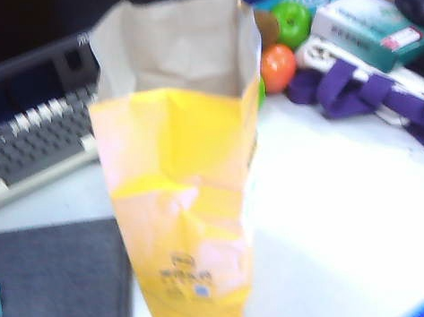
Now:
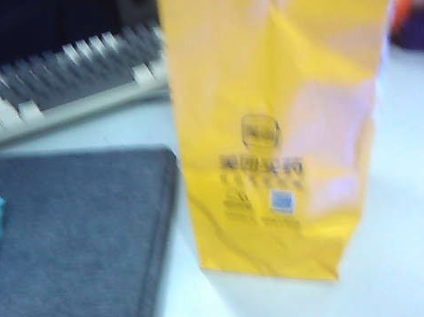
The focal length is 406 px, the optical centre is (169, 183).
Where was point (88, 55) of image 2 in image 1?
[39, 123]
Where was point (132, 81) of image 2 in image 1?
[81, 150]
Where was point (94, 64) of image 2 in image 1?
[46, 133]
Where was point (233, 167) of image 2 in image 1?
[168, 275]
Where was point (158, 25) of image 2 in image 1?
[95, 88]
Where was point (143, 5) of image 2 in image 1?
[80, 70]
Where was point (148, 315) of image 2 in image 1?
out of view
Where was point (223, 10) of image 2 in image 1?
[153, 212]
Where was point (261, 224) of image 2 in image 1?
[190, 301]
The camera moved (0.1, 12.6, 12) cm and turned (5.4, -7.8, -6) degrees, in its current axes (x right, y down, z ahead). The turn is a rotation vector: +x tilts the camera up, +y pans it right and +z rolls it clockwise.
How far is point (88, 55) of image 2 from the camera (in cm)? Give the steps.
Same point in image 1: (39, 123)
Lens distortion: small
With the camera's turn undone = (39, 123) rotated by (-5.4, 7.8, 6) degrees = (103, 153)
Disparity in y = 153 − 55 = 98 px
Pixels from centre = 153 − 183 = -30 px
Depth = (focal length × move down − pixels from centre × move ahead) / disparity = (406 × 12.6 − (-30) × 12) / 98 = (5115.6 − (-360)) / 98 = 5475.6 / 98 = 55.9 cm
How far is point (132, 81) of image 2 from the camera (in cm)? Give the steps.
Same point in image 1: (81, 150)
Lens distortion: small
With the camera's turn undone = (81, 150) rotated by (-5.4, 7.8, 6) degrees = (140, 183)
Disparity in y = 183 − 81 = 102 px
Pixels from centre = 183 − 183 = 0 px
Depth = (focal length × move down − pixels from centre × move ahead) / disparity = (406 × 12.6 − 0 × 12) / 102 = (5115.6 − 0) / 102 = 5115.6 / 102 = 50.2 cm
